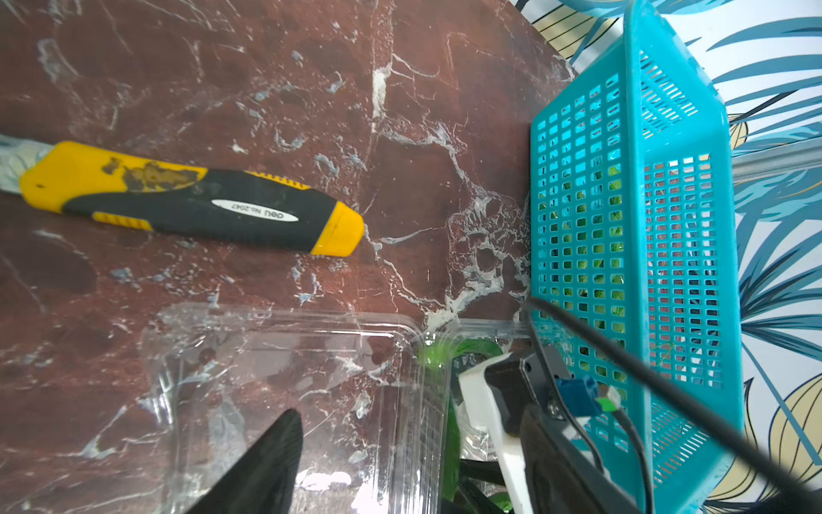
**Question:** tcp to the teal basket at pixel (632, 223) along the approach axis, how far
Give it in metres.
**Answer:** 0.121 metres

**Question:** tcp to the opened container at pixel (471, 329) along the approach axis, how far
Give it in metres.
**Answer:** 0.130 metres

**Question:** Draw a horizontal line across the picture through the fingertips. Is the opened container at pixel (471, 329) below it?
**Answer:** No

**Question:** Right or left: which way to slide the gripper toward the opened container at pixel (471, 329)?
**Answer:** Right

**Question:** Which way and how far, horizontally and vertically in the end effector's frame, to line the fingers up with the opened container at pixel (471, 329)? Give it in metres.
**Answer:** Right by 0.052 metres; down by 0.074 metres

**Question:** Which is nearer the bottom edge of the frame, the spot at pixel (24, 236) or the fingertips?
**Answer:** The fingertips

